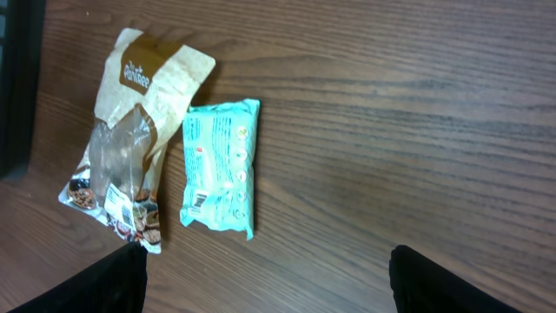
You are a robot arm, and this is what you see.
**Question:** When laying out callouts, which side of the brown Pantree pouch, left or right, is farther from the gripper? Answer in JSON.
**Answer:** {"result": "left"}

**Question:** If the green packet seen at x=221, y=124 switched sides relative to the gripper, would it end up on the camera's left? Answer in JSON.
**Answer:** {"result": "no"}

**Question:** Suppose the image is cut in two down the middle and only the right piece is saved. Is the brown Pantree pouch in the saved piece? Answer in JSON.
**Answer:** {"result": "no"}

